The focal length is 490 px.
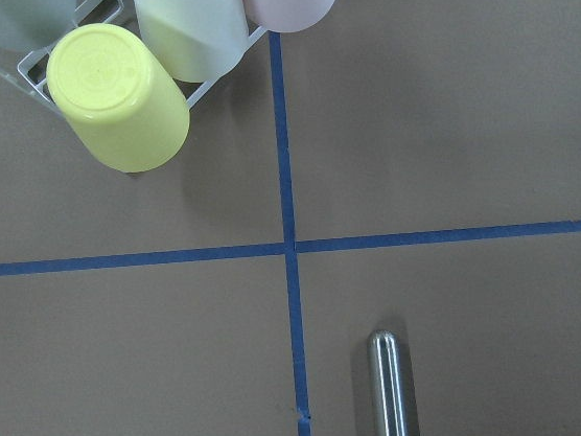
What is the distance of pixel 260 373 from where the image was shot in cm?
39.1

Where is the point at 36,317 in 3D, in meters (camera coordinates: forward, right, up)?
(0.398, -0.211, -0.082)

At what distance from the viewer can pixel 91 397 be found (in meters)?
0.39

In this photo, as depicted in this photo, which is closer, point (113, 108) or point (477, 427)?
point (113, 108)

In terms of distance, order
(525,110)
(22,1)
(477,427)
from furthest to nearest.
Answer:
(525,110)
(477,427)
(22,1)

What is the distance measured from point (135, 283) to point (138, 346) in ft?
0.17

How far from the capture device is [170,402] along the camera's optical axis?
389mm

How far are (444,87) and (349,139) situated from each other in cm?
9.3

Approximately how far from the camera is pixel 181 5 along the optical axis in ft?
0.91

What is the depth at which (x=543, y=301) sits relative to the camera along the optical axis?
0.40 metres

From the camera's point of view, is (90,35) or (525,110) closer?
(90,35)

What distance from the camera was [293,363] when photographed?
1.285 feet

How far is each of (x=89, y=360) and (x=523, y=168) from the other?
0.39 metres

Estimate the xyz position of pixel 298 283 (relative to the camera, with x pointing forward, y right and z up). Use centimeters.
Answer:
(39.9, 0.6, -5.4)

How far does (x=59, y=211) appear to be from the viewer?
408 mm

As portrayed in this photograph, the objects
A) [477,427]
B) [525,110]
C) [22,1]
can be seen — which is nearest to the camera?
[22,1]

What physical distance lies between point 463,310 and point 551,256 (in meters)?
0.09

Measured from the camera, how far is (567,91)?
41.5cm

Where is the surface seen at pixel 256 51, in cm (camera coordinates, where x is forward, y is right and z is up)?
(42.2, -2.9, 14.4)

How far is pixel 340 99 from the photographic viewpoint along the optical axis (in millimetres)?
416

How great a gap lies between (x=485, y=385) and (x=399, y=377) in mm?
73

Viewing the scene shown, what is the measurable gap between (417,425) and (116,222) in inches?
11.62

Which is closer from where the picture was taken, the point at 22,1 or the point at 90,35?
the point at 90,35
